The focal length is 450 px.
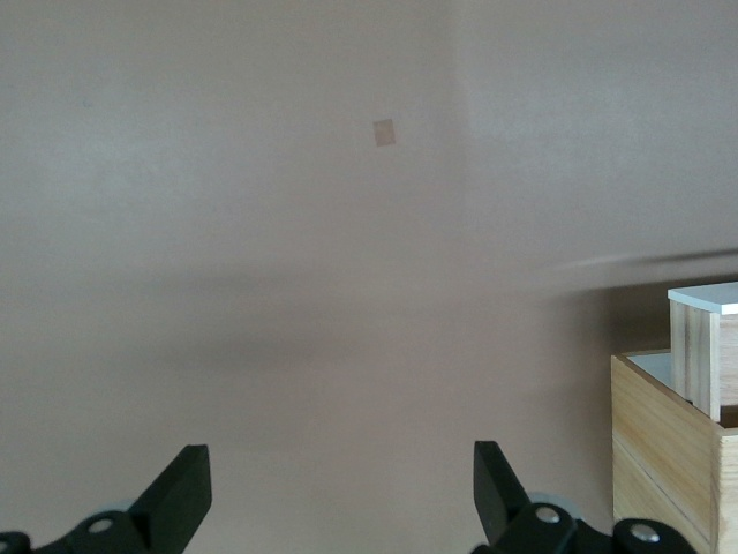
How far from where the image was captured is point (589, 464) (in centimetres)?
61.1

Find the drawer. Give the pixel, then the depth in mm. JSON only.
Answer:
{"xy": [706, 346], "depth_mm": 410}

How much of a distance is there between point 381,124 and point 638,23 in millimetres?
312

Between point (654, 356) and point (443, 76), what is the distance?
43.4cm

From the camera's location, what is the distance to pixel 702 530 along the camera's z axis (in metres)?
0.418

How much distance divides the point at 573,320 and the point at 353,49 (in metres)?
0.434

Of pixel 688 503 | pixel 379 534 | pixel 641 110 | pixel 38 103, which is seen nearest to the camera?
pixel 688 503

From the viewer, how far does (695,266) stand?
553 millimetres

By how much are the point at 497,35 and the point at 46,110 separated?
56.4 cm

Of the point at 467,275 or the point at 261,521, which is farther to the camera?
the point at 261,521

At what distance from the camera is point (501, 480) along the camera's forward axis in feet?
0.399

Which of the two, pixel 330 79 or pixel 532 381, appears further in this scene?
pixel 532 381

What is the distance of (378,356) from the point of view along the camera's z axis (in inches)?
23.56

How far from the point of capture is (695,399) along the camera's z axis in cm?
43.6

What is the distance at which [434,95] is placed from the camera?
1.748 feet

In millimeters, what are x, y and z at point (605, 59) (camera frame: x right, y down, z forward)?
(271, -258, 514)

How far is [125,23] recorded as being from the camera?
536mm

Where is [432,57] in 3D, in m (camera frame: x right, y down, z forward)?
(0.071, -0.265, 0.525)
